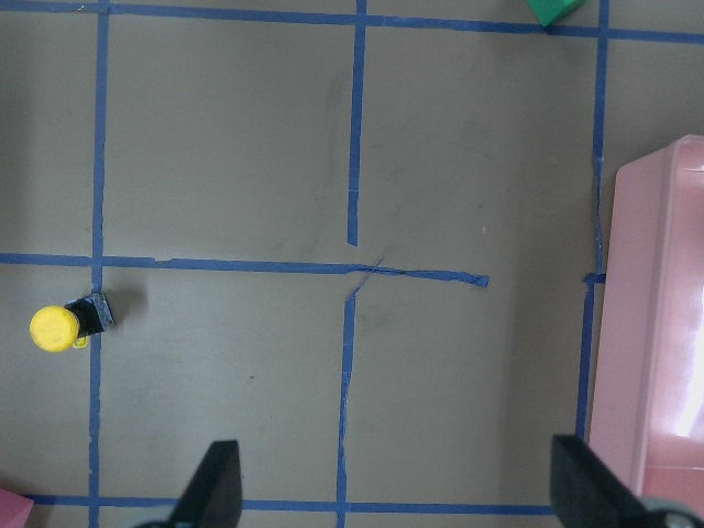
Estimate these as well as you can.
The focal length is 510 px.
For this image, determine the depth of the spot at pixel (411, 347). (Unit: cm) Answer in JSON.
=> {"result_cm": 50.3}
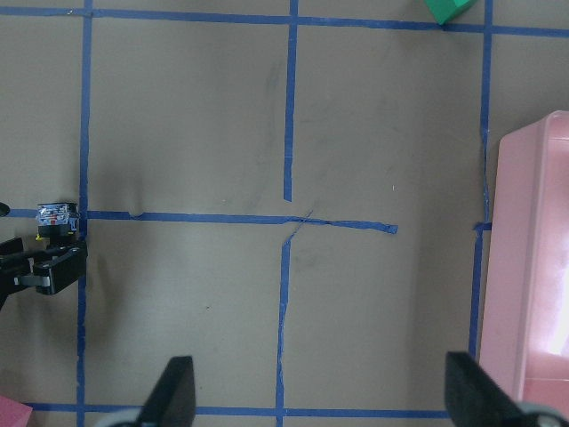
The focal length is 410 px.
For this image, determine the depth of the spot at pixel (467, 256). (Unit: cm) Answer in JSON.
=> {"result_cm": 50.8}
